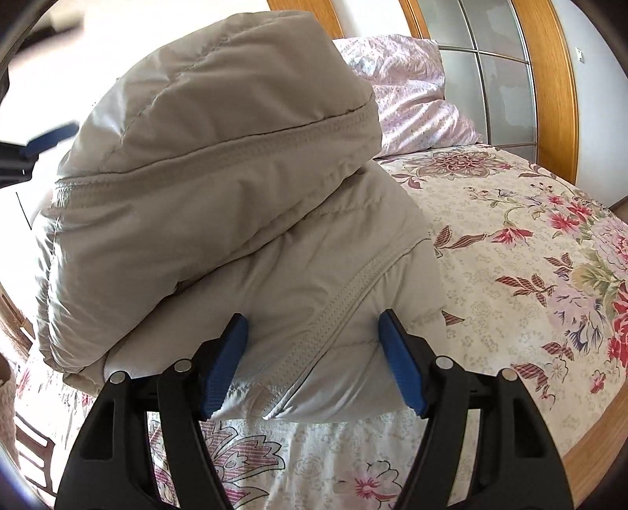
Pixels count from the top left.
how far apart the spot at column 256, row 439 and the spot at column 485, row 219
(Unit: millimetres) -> 269 millimetres.
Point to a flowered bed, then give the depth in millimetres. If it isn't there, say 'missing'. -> column 510, row 275, 139 millimetres
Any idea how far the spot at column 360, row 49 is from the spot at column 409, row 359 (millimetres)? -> 582 millimetres.
